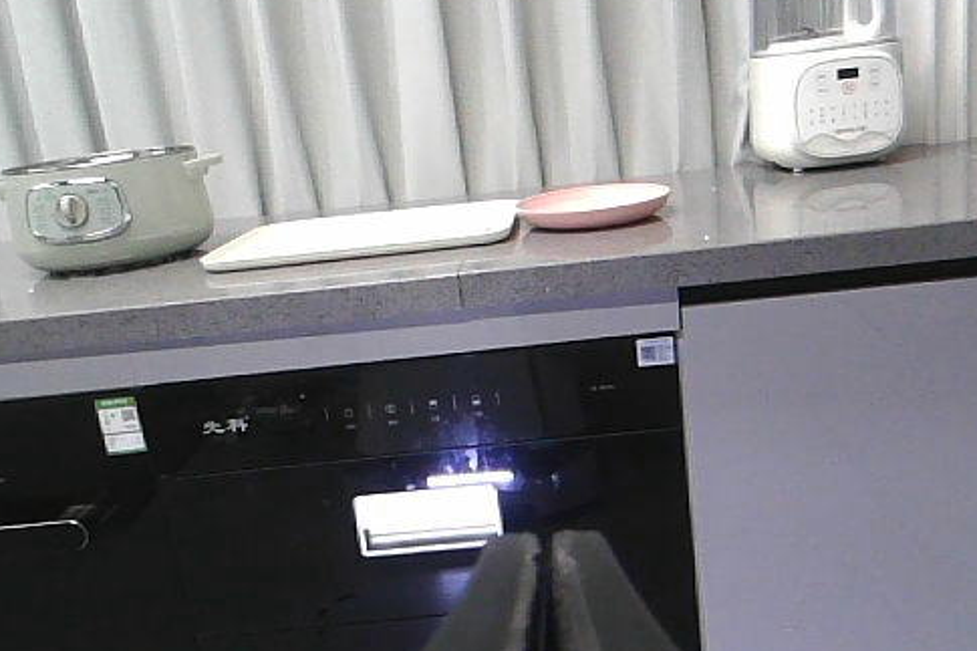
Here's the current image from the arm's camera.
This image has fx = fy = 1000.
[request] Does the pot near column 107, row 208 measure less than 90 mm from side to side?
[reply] No.
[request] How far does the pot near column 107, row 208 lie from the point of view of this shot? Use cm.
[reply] 123.1
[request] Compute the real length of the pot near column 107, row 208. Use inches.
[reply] 9.9
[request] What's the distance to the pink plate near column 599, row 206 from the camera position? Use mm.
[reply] 1285
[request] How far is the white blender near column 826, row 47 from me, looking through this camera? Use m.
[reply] 1.392
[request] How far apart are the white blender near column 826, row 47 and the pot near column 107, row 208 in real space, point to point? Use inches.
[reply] 38.3
